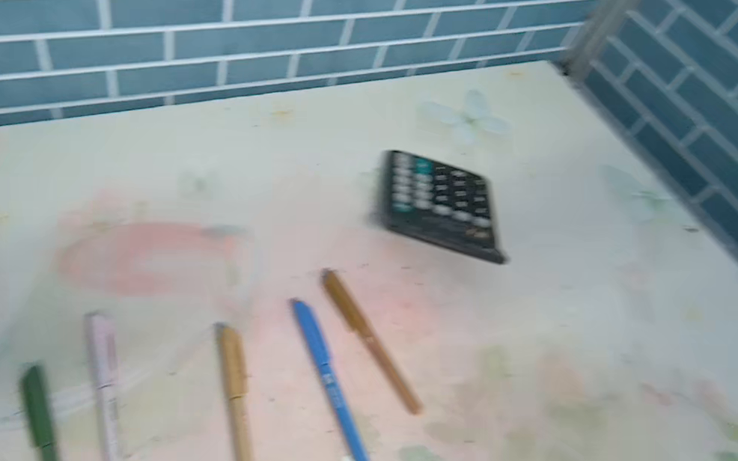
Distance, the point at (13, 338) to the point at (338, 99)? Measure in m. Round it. 0.44 m
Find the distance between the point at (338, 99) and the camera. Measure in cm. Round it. 64 cm
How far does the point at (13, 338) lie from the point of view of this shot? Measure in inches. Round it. 14 in
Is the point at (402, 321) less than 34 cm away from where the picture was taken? no
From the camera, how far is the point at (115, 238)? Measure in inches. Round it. 17 in
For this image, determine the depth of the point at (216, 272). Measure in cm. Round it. 45 cm
